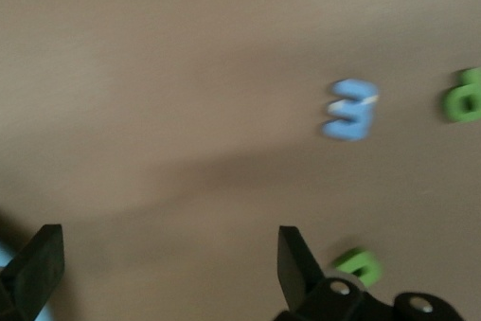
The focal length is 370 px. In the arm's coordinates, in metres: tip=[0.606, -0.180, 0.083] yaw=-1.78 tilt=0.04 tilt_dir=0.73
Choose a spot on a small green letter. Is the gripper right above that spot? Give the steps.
Small green letter: pixel (467, 103)
Where the gripper would land: (182, 191)
Error right in the image ≈ 0.188 m
Error up in the image ≈ 0.056 m
Image right, in the arm's axes = (cos(yaw), sin(yaw)) = (cos(-1.78), sin(-1.78)) = (-0.208, -0.978)
Image up, in the arm's axes = (-sin(yaw), cos(yaw)) = (0.978, -0.208)
Move = error right × image right + error up × image up = 0.188 × (-0.208, -0.978) + 0.056 × (0.978, -0.208) = (0.016, -0.196) m
New position = tip + move = (0.606, -0.180) + (0.016, -0.196) = (0.622, -0.376) m
Distance to move = √(0.016² + (-0.196)²) = 0.197 m
Lined up (within 0.02 m)? 0.197 ≥ 0.02, so no
